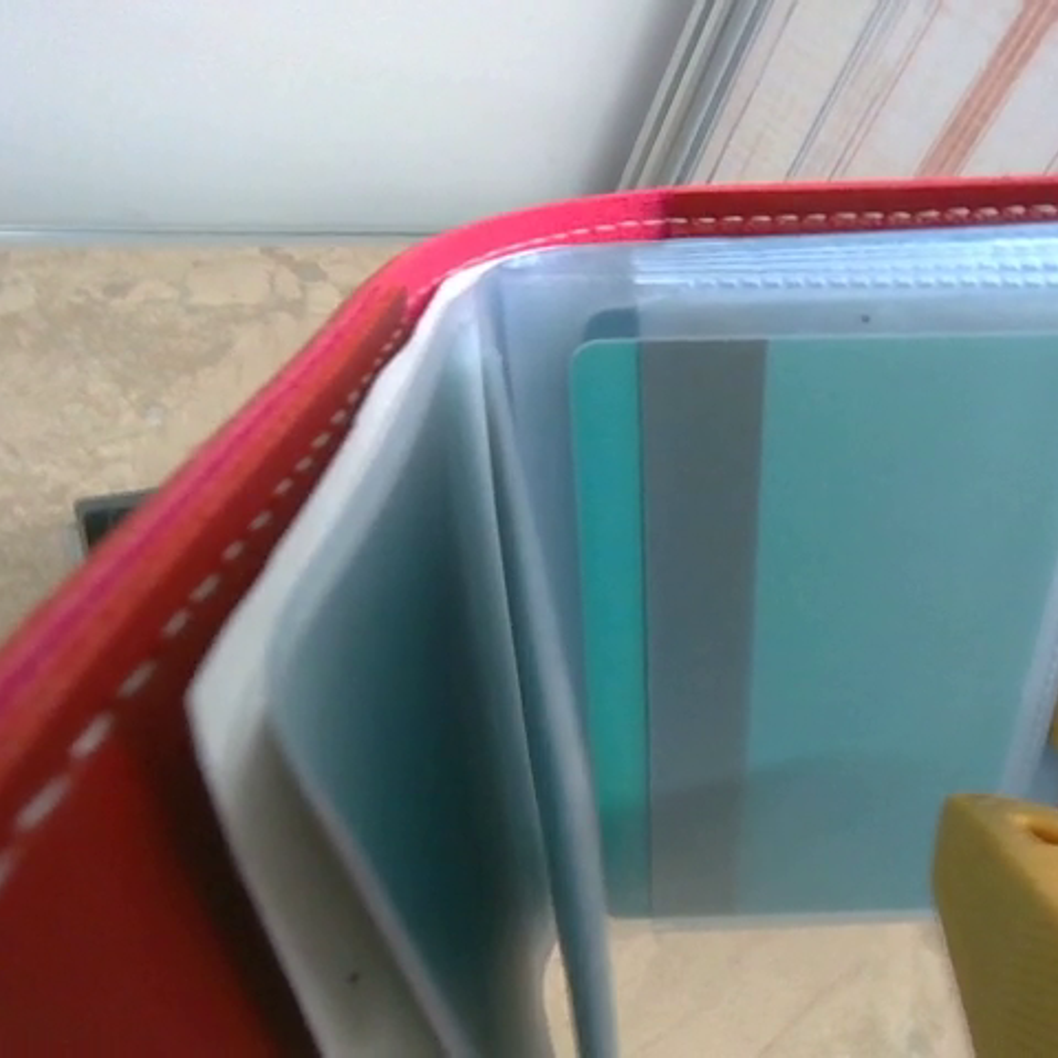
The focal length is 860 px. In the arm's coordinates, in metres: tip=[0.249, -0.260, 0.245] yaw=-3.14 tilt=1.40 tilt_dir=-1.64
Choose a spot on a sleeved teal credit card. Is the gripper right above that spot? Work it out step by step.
Sleeved teal credit card: pixel (918, 618)
Where the gripper would land: below the image
Offset right in the image ~ 0.026 m
Offset up in the image ~ 0.023 m
Image right, in the arm's axes = (cos(yaw), sin(yaw)) = (cos(-3.14), sin(-3.14)) = (-1.000, -0.002)
Image up, in the arm's axes = (-sin(yaw), cos(yaw)) = (0.002, -1.000)
Move = offset right * image right + offset up * image up = 0.026 * (-1.000, -0.002) + 0.023 * (0.002, -1.000) = (-0.026, -0.023) m
Target = tip + move = (0.249, -0.260) + (-0.026, -0.023) = (0.223, -0.283) m
Length of the move = sqrt((-0.026)**2 + (-0.023)**2) = 0.035 m
Lined up (within 0.02 m)? 0.035 >= 0.02, so no
